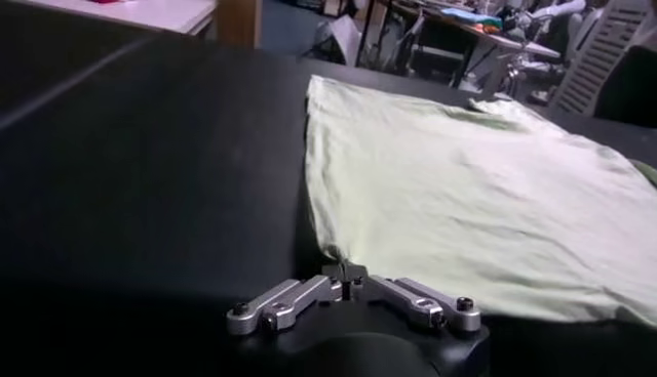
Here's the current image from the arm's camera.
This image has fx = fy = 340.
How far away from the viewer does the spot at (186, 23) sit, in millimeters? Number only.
757
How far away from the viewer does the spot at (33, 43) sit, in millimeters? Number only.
472
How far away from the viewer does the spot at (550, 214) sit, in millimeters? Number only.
378
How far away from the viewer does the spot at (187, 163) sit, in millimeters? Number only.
328
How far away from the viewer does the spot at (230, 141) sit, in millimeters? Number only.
376
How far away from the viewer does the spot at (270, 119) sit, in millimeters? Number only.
440
